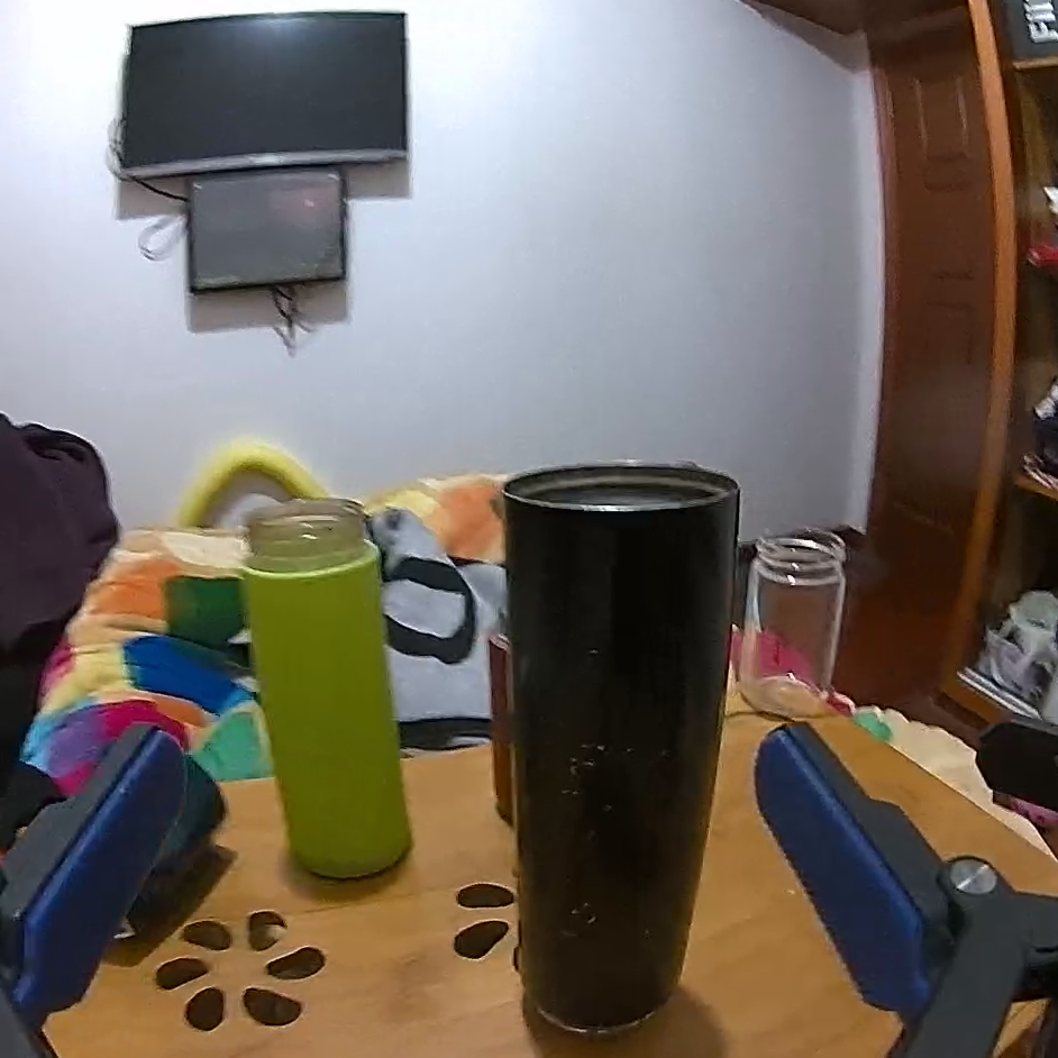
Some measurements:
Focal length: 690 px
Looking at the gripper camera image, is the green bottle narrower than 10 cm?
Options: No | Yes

Yes

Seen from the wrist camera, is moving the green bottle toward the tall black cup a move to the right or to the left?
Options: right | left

right

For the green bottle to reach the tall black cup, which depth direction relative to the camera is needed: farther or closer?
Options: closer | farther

closer

